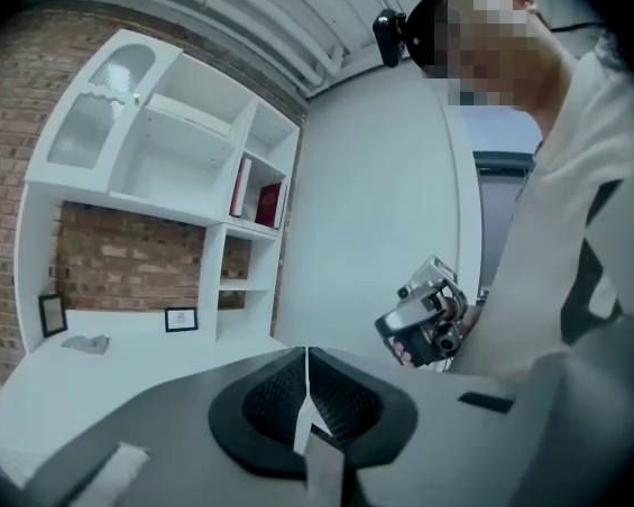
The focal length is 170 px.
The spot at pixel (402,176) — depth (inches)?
34.8 inches
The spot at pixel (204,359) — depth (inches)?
18.5 inches
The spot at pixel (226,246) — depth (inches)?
35.3 inches
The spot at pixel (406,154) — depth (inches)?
34.6 inches
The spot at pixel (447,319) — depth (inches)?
7.9 inches
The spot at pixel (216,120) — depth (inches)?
20.0 inches
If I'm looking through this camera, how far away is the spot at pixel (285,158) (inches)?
34.6 inches
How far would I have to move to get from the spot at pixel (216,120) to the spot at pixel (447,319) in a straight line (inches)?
35.3 inches
